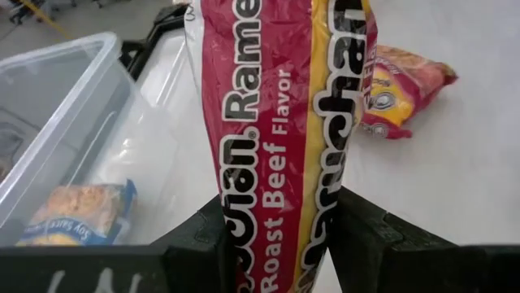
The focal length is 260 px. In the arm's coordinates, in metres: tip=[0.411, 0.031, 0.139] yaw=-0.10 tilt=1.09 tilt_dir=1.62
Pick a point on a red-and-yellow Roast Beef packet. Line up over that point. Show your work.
Red-and-yellow Roast Beef packet: at (280, 137)
Going straight down, the gripper lands at: (286, 195)
Error right in the picture ≈ 0.008 m (measured in the arm's xy plane; from this camera angle, the point appears left of the landing spot)
Error up in the picture ≈ -0.011 m (measured in the arm's xy plane; from this camera angle, the point appears above the landing spot)
Picture right, in the arm's axes = (cos(yaw), sin(yaw)) = (cos(-0.10), sin(-0.10)) = (0.995, -0.100)
Picture up, in the arm's axes = (-sin(yaw), cos(yaw)) = (0.100, 0.995)
Move = error right × picture right + error up × picture up = 0.008 × (0.995, -0.100) + (-0.011) × (0.100, 0.995) = (0.007, -0.012) m
Goal = tip + move = (0.411, 0.031) + (0.007, -0.012) = (0.418, 0.019) m
Distance to move = √(0.007² + (-0.012)²) = 0.014 m
Already lined up (within 0.02 m)? 0.014 < 0.02, so yes
